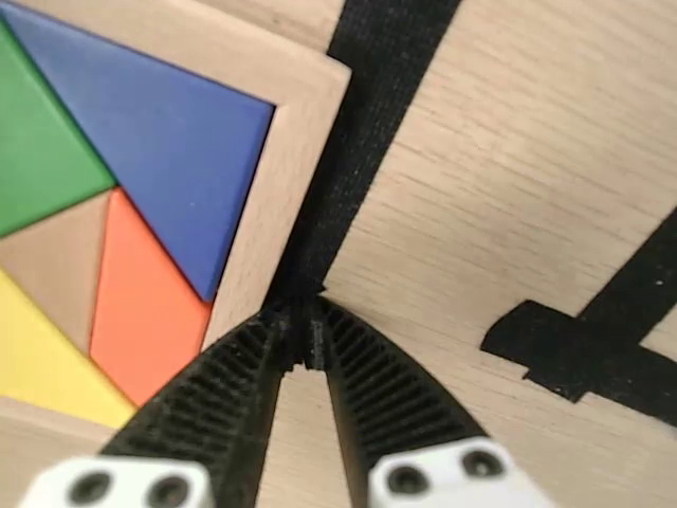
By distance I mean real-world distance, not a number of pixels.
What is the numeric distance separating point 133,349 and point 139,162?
0.052 metres

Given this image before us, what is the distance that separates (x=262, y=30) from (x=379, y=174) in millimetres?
36

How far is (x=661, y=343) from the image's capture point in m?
0.120

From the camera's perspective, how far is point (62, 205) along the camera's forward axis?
9.9 centimetres

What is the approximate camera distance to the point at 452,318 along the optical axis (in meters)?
0.119

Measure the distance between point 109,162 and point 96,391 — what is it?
0.068 meters

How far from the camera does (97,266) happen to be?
4.20 inches

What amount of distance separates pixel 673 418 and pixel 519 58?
11.1 cm

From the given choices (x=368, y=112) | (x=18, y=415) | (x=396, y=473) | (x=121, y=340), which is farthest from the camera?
(x=18, y=415)

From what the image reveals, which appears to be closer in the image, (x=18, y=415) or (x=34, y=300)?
(x=34, y=300)

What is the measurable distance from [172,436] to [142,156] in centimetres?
5.0

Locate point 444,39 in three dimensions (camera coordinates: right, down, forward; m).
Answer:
(0.020, -0.037, 0.087)

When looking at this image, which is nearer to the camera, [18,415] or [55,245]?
[55,245]

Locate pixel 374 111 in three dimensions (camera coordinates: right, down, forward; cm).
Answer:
(0.8, -2.6, 9.4)

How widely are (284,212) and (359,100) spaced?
0.027 meters

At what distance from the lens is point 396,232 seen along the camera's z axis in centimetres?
10.8

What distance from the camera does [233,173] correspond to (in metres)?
0.093

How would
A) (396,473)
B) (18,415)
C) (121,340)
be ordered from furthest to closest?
(18,415) → (121,340) → (396,473)

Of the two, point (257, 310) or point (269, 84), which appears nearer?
point (269, 84)

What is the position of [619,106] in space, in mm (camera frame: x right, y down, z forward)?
(54, -27, 91)

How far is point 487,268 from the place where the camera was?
11.2cm

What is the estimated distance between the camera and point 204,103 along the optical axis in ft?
0.276

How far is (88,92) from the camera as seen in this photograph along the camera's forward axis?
3.37 inches
